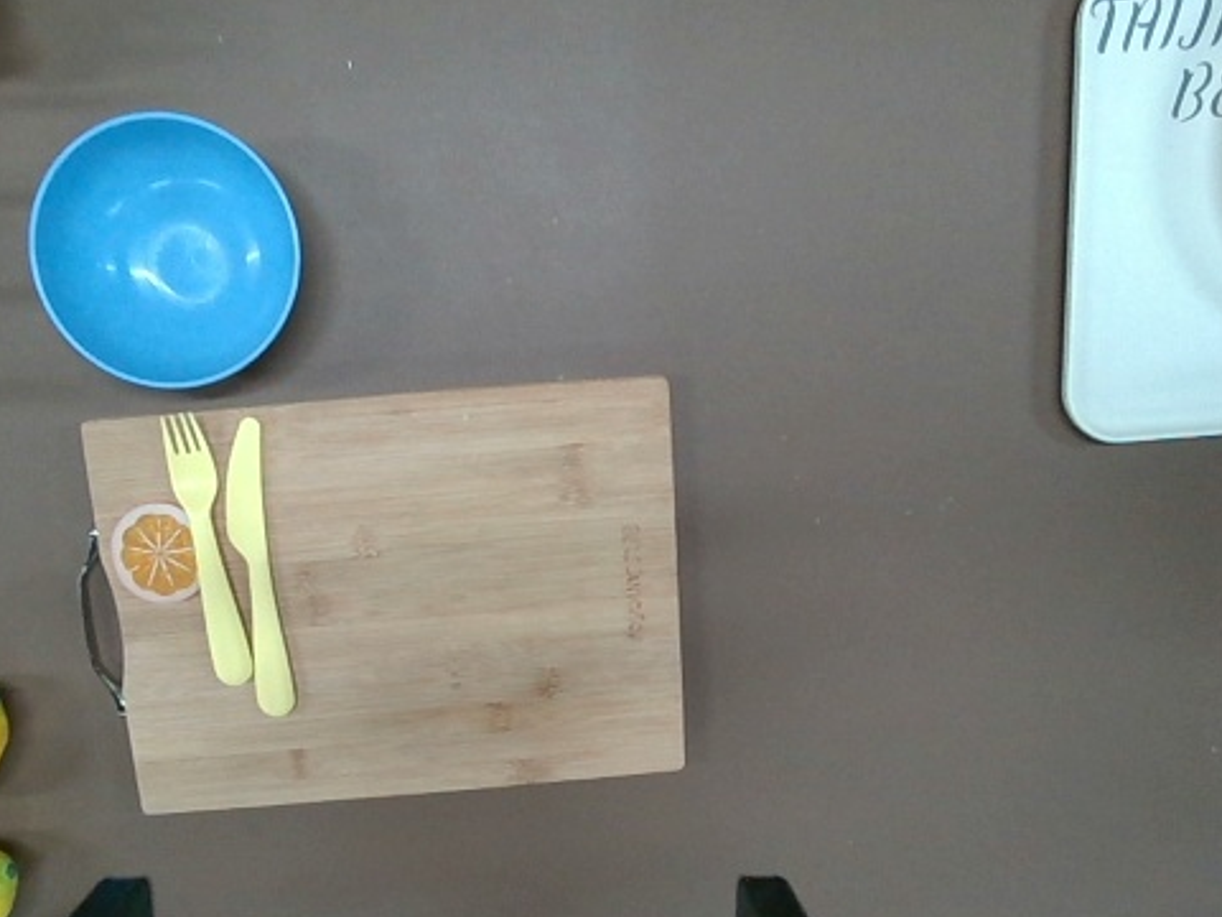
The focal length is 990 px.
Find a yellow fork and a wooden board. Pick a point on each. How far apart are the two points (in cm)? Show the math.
Yellow fork: at (202, 541), depth ~ 55.5 cm
Wooden board: at (426, 592), depth ~ 57.2 cm
Gap across the image ~ 12.8 cm
Depth gap = 57.2 - 55.5 = 1.7 cm
Distance = sqrt(gap across the image**2 + depth gap**2) = sqrt(12.8**2 + 1.7**2) = 12.9 cm
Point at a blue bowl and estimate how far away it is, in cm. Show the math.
Pixel: (166, 250)
Opposite edges: (165, 113), (165, 388)
Apparent size = 388 - 113 = 275 px
Actual size ~ 13.6 cm
Depth = focal length * actual size / apparent size = 990 * 13.6 / 275 = 49.0 cm
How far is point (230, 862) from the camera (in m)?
0.611
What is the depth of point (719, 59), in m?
0.536
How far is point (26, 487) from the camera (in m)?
0.563
